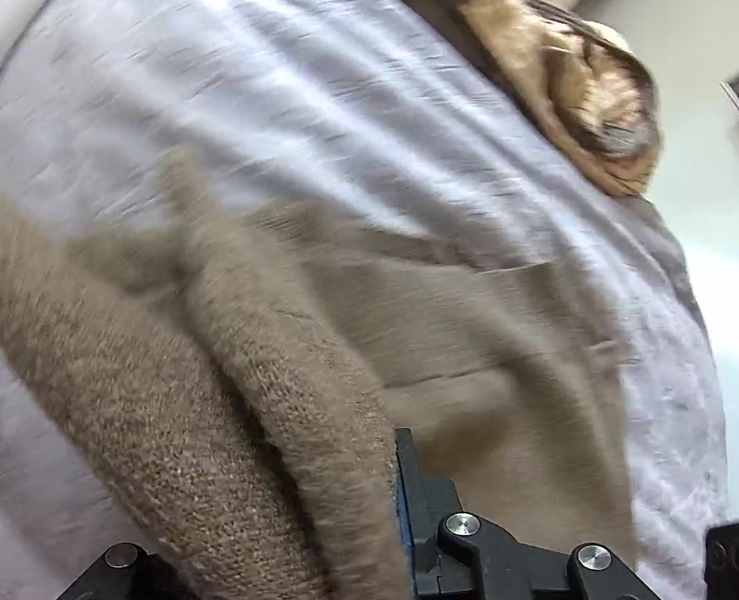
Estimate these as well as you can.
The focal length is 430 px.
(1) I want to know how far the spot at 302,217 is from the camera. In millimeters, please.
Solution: 247 mm.
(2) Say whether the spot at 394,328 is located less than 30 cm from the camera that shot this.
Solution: Yes.
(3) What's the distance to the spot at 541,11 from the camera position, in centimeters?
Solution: 46.4 cm.
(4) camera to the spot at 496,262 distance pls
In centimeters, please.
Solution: 32.1 cm.
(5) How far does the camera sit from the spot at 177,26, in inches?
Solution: 10.1 in.
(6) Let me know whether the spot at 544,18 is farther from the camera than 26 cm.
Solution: Yes.
